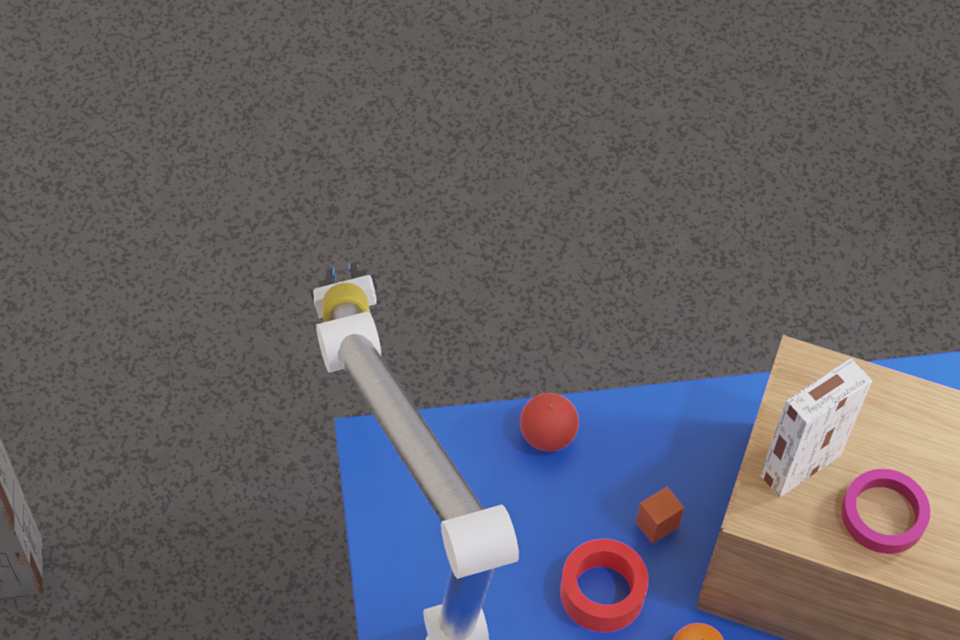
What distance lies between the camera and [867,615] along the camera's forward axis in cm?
220.4

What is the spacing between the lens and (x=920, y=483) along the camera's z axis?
220.1 cm

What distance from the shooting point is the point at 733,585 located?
226.5cm

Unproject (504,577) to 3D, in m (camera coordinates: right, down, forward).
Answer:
(0.032, 0.340, 2.373)

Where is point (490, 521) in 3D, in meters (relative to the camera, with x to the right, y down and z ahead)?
(0.011, 0.208, 1.856)

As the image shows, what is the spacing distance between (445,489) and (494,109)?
1999 millimetres

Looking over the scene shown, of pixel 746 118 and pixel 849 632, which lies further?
pixel 746 118

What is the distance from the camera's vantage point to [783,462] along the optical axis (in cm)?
212.7

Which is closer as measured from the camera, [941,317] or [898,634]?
[898,634]

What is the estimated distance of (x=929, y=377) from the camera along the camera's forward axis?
255.6 centimetres

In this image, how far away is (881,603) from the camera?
216.7 cm

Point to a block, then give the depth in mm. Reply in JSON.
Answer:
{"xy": [659, 515], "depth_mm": 2363}

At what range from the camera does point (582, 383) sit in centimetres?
346.1

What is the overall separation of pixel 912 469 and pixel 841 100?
1786 millimetres

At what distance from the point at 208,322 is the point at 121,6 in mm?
854

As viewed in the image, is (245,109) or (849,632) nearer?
(849,632)

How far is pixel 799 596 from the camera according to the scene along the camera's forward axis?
7.306 ft

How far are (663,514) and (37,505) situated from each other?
1.40 m
